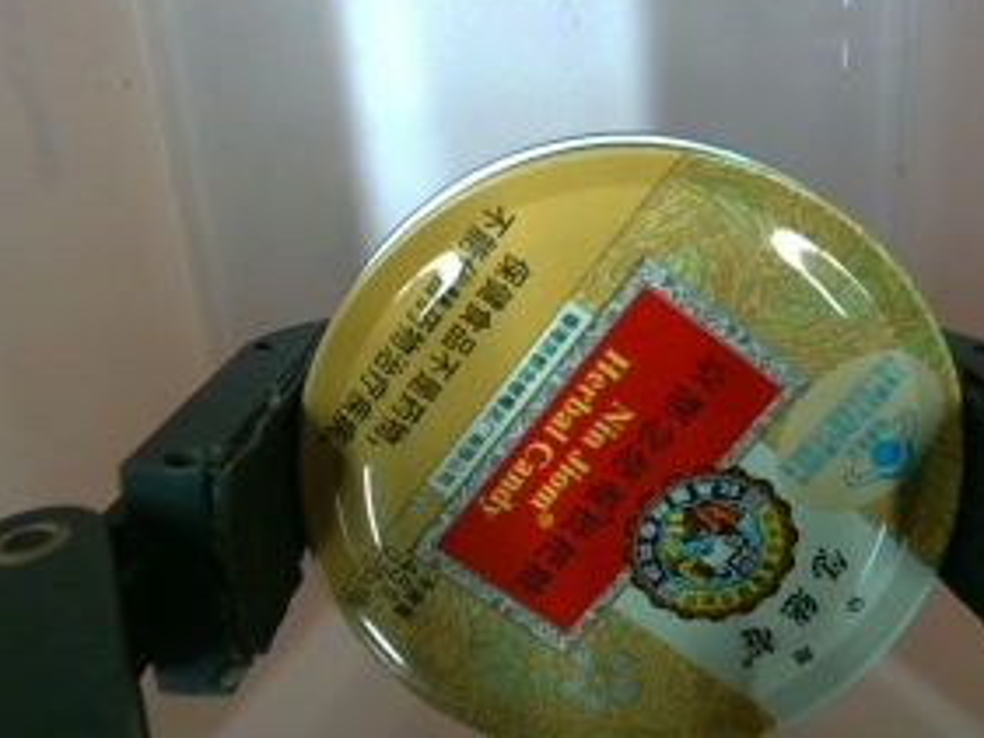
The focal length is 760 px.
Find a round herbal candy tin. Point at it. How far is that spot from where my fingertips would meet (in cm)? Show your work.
Where the fingertips would meet: pixel (601, 361), depth ≈ 11.2 cm
Round herbal candy tin: pixel (632, 421), depth ≈ 7.0 cm
Forward = object depth − fingertip depth = 7.0 − 11.2 = -4.2 cm
Right of the fingertips ≈ -0.1 cm
Down from the fingertips ≈ 0.3 cm
Straight-line distance = √(forward² + right² + down²) = √((-4.2)² + (-0.1)² + 0.3²) = 4.2 cm
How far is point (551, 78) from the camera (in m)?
0.146
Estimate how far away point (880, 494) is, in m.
0.072
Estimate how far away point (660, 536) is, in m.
0.073
